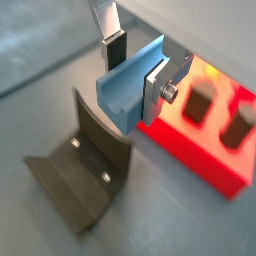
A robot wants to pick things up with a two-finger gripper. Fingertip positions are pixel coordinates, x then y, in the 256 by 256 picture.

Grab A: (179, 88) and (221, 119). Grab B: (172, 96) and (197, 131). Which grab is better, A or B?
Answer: A

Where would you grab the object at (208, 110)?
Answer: [[180, 93], [215, 115]]

